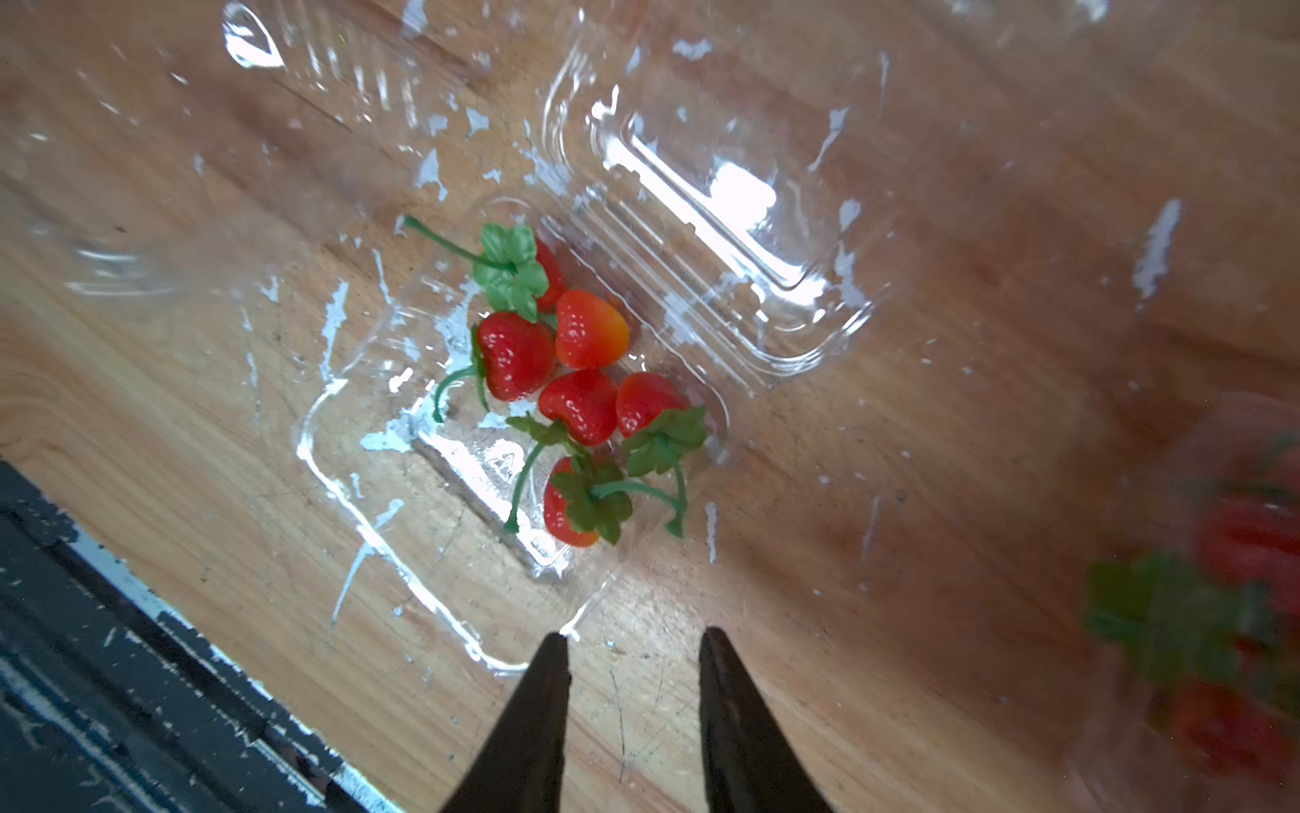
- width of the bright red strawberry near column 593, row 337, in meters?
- Roughly 0.022 meters.
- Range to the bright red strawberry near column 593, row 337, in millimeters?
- The camera is 138 millimeters from the bright red strawberry near column 593, row 337.
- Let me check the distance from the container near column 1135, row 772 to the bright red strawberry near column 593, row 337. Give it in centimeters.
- Straight line: 20.9 centimeters.
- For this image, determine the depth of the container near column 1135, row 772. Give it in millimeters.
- Roughly 141 millimeters.
